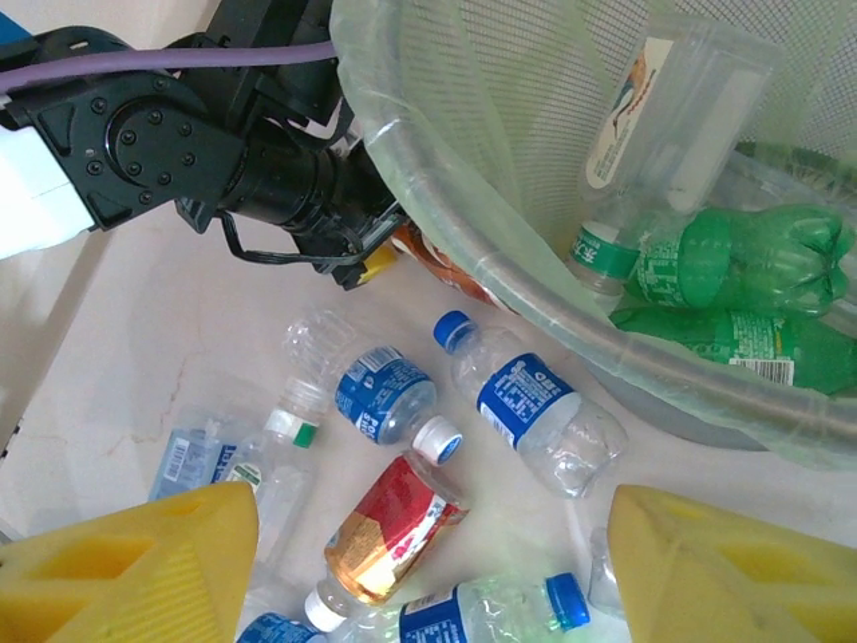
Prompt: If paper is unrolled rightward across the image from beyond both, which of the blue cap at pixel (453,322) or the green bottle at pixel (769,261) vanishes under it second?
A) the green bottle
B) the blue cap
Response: A)

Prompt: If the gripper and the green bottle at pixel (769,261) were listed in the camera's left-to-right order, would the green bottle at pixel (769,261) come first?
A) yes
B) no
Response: B)

